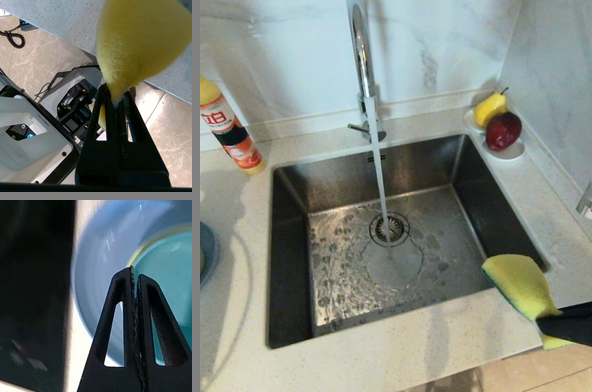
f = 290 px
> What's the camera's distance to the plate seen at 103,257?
The camera is 28.8 centimeters from the plate seen at 103,257.
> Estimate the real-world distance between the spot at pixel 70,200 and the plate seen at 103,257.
Estimated: 7.2 centimeters.
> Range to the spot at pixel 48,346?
Around 35.4 centimeters.
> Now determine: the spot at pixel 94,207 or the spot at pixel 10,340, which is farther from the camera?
The farther one is the spot at pixel 10,340.
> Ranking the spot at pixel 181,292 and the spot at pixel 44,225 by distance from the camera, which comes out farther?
The spot at pixel 44,225, I'd say.
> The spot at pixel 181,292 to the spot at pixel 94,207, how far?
Roughly 12.2 centimeters in a straight line.
